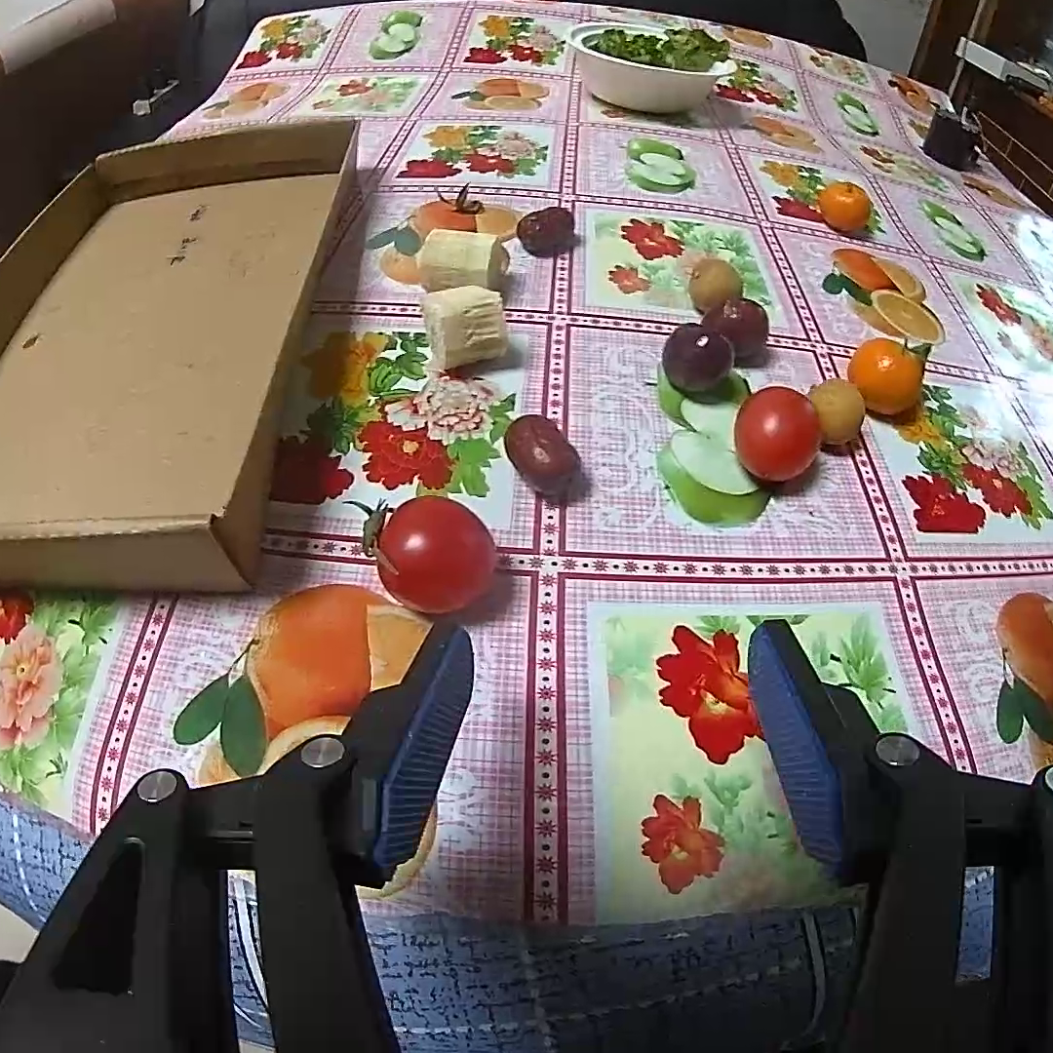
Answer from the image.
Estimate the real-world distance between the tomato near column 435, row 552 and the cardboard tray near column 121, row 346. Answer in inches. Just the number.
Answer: 8.0
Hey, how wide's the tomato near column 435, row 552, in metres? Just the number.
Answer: 0.032
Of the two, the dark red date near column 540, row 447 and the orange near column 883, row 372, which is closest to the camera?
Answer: dark red date
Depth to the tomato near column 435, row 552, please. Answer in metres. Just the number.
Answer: 0.151
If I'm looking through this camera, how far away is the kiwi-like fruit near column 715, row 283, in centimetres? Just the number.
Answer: 26.1
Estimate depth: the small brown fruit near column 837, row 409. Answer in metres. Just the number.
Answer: 0.222
